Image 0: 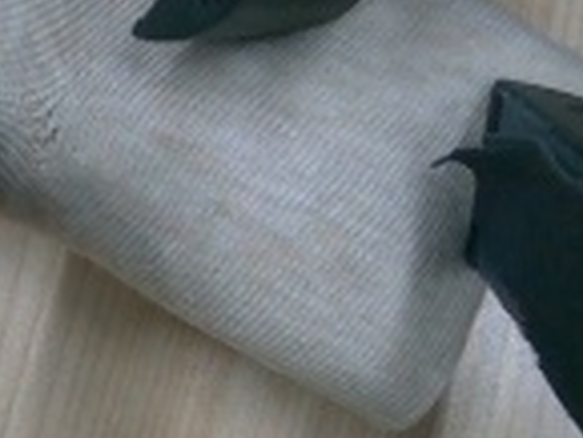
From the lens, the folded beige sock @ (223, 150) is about 10 cm away.
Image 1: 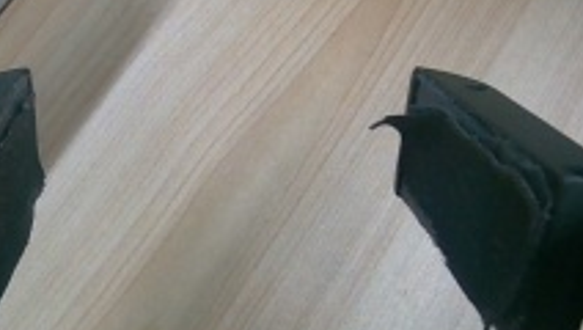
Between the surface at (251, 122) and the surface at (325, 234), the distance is 4 cm.
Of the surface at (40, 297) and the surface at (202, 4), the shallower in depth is the surface at (40, 297).
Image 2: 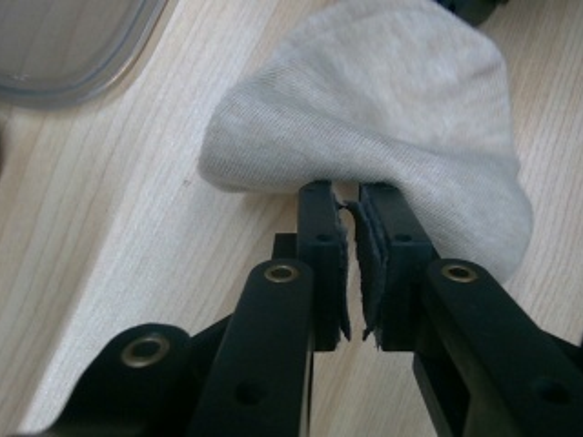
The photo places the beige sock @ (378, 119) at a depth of 11 cm.
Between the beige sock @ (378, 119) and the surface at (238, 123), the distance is 4 cm.
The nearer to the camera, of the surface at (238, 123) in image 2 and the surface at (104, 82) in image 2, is the surface at (238, 123) in image 2.
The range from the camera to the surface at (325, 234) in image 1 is 18 cm.
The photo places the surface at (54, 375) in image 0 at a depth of 12 cm.
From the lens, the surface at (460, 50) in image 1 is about 20 cm away.
